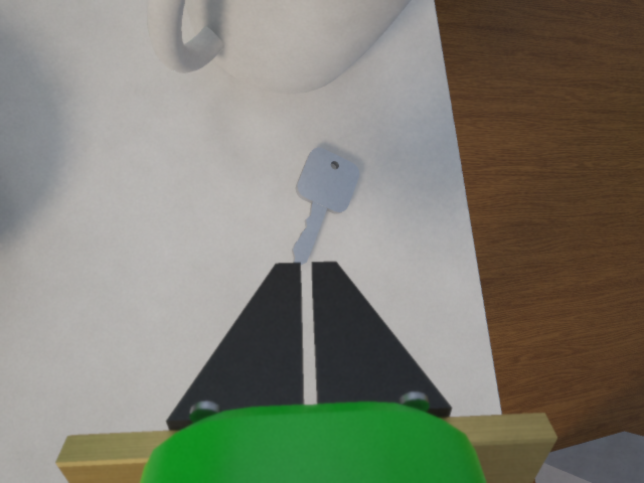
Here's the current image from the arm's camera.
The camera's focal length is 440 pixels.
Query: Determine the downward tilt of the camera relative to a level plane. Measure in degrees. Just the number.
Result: 70
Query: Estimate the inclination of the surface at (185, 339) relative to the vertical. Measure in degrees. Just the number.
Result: 90
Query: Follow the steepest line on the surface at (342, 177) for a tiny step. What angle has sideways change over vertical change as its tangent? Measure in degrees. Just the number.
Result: 90
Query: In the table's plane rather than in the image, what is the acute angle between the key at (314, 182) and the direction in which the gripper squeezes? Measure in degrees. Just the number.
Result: 67
